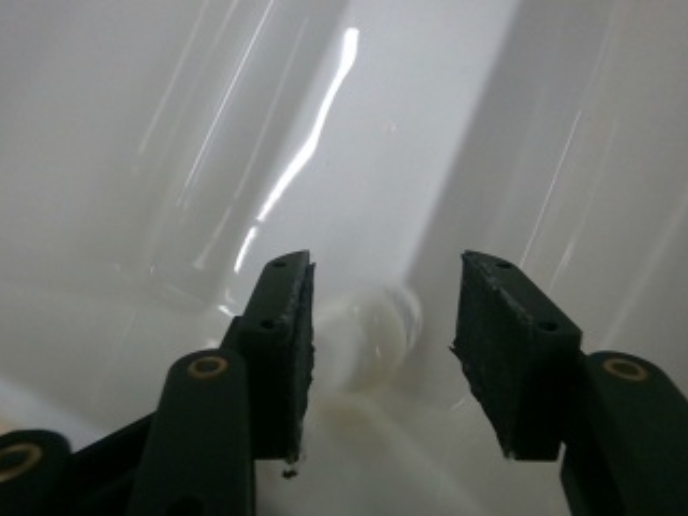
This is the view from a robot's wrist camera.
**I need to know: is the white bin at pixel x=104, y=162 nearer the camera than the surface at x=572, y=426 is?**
No

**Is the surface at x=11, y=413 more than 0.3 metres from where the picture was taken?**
No

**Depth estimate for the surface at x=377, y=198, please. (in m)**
0.207 metres

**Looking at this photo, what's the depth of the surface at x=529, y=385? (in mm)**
75 millimetres

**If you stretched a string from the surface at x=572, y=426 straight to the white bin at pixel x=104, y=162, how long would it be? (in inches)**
8.7 inches

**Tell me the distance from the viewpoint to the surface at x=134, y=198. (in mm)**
215 millimetres

